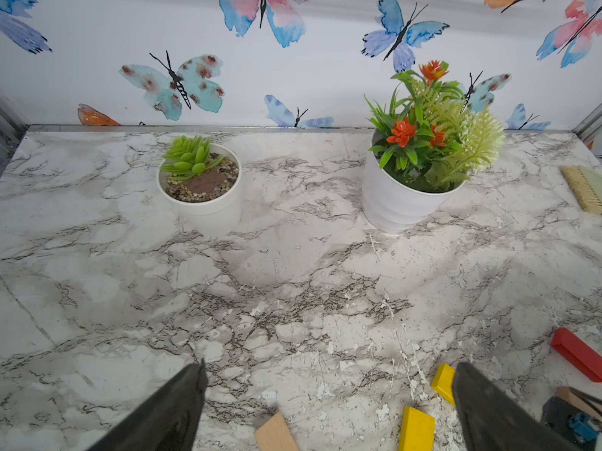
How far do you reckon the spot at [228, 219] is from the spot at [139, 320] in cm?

Around 15 cm.

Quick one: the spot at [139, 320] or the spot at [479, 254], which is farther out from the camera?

The spot at [479, 254] is deeper.

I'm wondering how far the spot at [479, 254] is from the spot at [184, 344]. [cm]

About 43 cm, straight-line.

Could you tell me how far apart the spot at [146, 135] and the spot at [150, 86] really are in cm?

The distance is about 7 cm.

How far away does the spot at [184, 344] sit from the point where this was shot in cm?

I'd estimate 30 cm.

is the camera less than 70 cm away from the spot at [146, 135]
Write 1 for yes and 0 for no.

1

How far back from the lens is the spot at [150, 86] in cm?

The depth is 44 cm.

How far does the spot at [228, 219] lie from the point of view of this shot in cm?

Approximately 34 cm.

